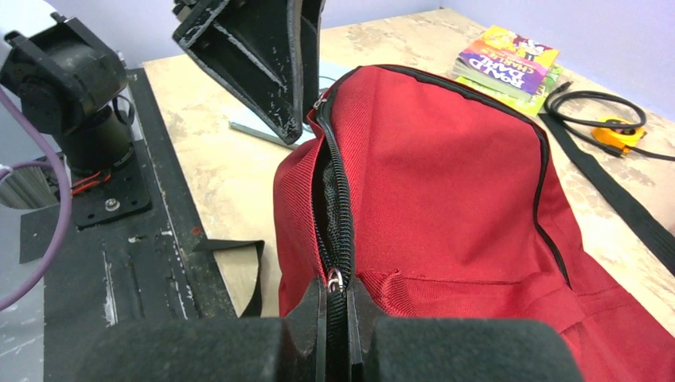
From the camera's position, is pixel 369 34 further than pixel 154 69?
Yes

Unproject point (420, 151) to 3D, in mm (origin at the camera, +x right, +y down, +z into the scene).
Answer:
(57, -32, 256)

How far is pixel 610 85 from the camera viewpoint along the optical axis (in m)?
0.608

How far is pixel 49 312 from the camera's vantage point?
0.284 meters

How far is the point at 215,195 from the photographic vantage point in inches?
15.48

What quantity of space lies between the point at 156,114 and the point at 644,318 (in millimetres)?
614

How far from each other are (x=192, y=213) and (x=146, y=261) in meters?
0.068

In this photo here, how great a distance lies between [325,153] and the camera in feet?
0.551

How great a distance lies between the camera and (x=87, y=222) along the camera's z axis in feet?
1.131

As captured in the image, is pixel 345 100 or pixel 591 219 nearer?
pixel 345 100

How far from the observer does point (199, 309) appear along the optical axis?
30.1 cm

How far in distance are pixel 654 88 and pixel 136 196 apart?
77.5 centimetres

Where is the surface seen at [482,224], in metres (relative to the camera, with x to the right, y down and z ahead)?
(0.115, 0.024, 0.284)

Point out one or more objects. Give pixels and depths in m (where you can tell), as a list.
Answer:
- zipper [343, 191]: 0.147 m
- metal slider ring [334, 278]

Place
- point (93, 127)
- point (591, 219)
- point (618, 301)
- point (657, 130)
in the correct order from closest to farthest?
1. point (618, 301)
2. point (93, 127)
3. point (591, 219)
4. point (657, 130)

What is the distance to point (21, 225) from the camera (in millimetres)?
342

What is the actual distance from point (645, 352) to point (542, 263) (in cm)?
9.8

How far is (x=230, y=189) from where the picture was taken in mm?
401
